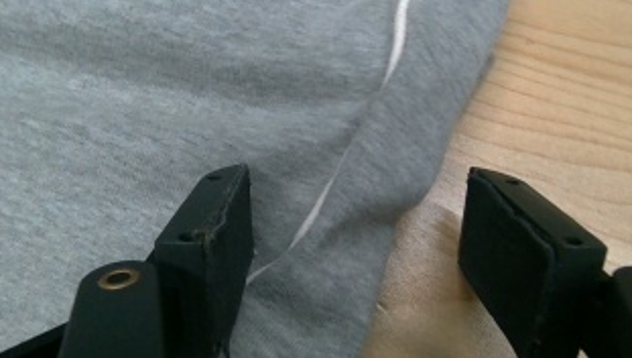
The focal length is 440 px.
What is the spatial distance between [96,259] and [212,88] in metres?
0.055

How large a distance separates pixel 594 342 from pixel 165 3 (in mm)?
130

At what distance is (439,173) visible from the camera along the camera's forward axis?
115 millimetres

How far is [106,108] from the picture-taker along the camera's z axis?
0.120 metres

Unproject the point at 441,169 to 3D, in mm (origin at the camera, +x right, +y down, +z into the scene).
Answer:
(33, -2, 115)

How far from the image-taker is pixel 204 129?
0.336ft

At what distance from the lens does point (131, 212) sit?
0.095 metres

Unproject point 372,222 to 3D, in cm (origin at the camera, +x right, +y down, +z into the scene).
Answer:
(1.2, 0.9, 9.4)

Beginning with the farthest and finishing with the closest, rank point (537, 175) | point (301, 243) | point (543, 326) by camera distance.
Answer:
1. point (537, 175)
2. point (301, 243)
3. point (543, 326)

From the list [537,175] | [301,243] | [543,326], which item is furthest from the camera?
[537,175]

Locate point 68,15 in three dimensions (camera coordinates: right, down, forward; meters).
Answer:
(-0.071, -0.047, 0.127)

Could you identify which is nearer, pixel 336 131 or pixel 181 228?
pixel 181 228

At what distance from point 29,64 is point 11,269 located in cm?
6.0

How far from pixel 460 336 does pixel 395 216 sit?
3.1 centimetres

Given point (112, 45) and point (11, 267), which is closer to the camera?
point (11, 267)

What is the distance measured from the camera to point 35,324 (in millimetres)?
86

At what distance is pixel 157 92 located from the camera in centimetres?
12.3

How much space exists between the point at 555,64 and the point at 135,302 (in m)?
0.126

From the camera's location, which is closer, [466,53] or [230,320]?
[230,320]

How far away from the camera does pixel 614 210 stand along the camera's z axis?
110 mm

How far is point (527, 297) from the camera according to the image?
7.0cm

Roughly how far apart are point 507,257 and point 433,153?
4.1 cm

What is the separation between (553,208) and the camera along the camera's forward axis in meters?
0.075
